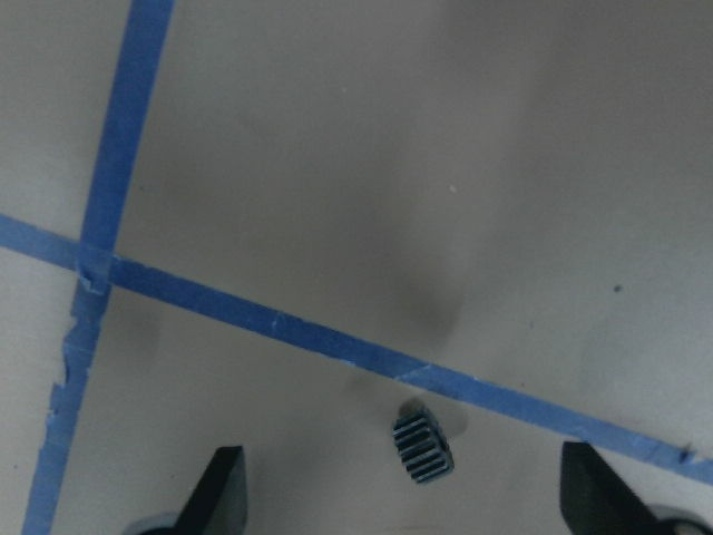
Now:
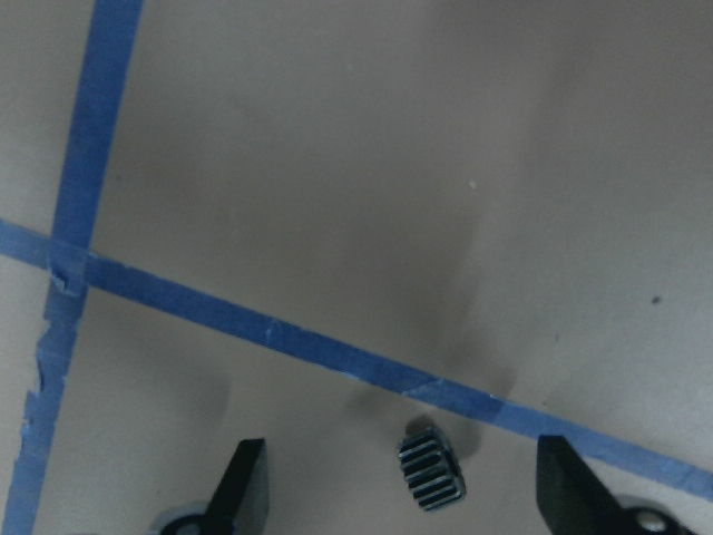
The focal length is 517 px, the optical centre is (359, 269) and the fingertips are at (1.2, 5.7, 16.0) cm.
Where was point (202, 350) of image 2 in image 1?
[213, 342]
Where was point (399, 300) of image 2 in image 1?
[391, 294]
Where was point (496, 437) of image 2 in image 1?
[480, 416]
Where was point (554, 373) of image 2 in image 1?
[530, 357]
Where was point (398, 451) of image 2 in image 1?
[392, 429]
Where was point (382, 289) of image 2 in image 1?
[376, 284]
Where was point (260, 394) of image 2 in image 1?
[266, 381]
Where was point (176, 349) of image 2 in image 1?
[190, 341]
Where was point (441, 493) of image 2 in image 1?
[432, 465]
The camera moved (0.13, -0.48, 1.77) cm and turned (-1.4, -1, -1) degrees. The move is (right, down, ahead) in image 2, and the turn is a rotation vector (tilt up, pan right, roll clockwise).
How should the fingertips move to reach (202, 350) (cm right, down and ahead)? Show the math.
In image 1: (213, 342)
Lens distortion: small
Corrected for the turn = (213, 342) rotated by (1.4, 1, 1) degrees = (222, 326)
Shift in y = 326 - 350 = -24 px
Pixels from centre = 326 - 269 = 57 px
Depth = (focal length * move down - pixels from centre * move ahead) / shift = (517 * (-0.48) - 57 * 1.77) / (-24) = (-248.16 - 100.89) / (-24) = -349.05 / (-24) = 14.5 cm
Right of the camera = (x - centre x) * depth / focal length = (202 - 359) * 14.5 / 517 = -4.4 cm
Down from the camera = (y - centre y) * depth / focal length = (350 - 269) * 14.5 / 517 = 2.3 cm
Offset = (right, down, depth) - fingertips = (-4.4, 2.3, 14.5) - (1.2, 5.7, 16.0) = (-5.6, -3.4, -1.5) cm
Between the fingers? no
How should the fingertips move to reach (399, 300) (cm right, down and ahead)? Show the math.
In image 1: (391, 294)
Lens distortion: small
Corrected for the turn = (391, 294) rotated by (1.4, 1, 1) degrees = (400, 282)
Shift in y = 282 - 300 = -18 px
Pixels from centre = 282 - 269 = 13 px
Depth = (focal length * move down - pixels from centre * move ahead) / shift = (517 * (-0.48) - 13 * 1.77) / (-18) = (-248.16 - 23.01) / (-18) = -271.17 / (-18) = 15.1 cm
Right of the camera = (x - centre x) * depth / focal length = (399 - 359) * 15.1 / 517 = 1.2 cm
Down from the camera = (y - centre y) * depth / focal length = (300 - 269) * 15.1 / 517 = 0.9 cm
Offset = (right, down, depth) - fingertips = (1.2, 0.9, 15.1) - (1.2, 5.7, 16.0) = (0.0, -4.8, -0.9) cm
Between the fingers? no
